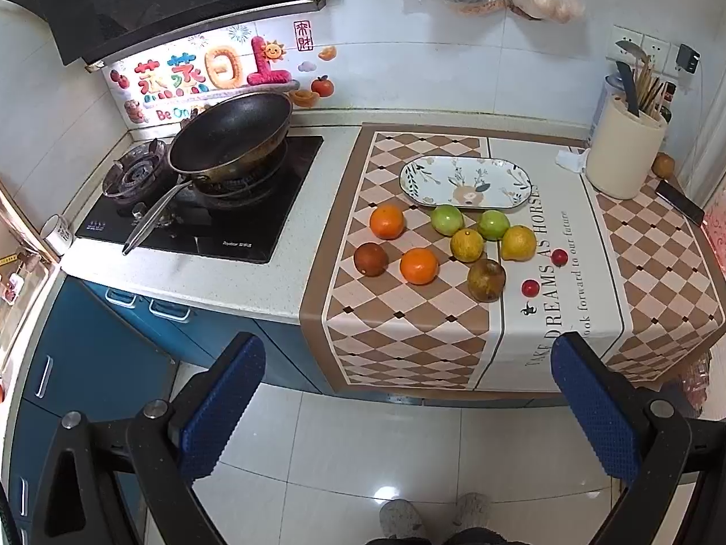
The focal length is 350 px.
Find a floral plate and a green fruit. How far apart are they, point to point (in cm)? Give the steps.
Floral plate: pixel (430, 180), depth: about 73.9 cm
Green fruit: pixel (446, 218), depth: about 61.5 cm
Difference in the image plane: about 8.8 cm
Depth difference = 73.9 - 61.5 = 12.4 cm
Total distance = sqrt(difference in the image plane^2 + depth difference^2) = sqrt(8.8^2 + 12.4^2) = 15.2 cm
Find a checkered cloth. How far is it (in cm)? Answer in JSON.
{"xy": [674, 303], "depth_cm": 52.2}
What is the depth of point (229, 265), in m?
0.61
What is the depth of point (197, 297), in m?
0.57
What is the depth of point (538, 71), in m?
0.74
